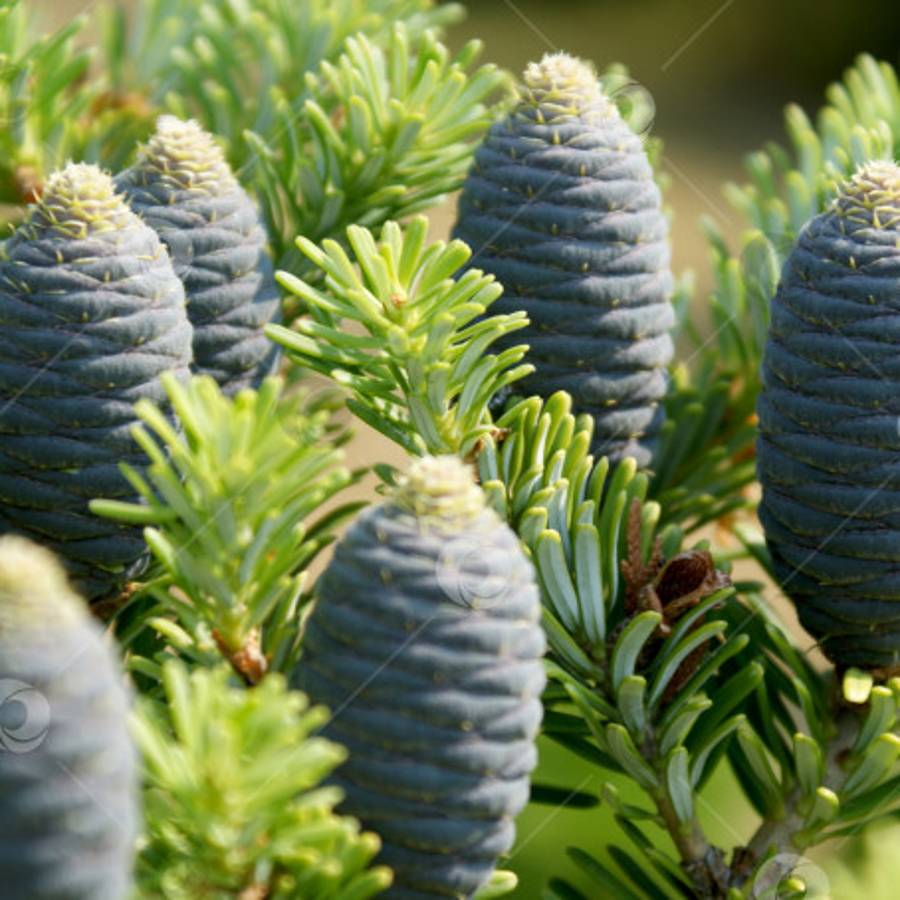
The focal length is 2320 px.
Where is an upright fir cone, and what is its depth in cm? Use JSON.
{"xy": [877, 425], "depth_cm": 27.4}
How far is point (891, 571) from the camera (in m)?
0.283
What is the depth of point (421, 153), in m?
0.325
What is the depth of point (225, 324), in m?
0.290
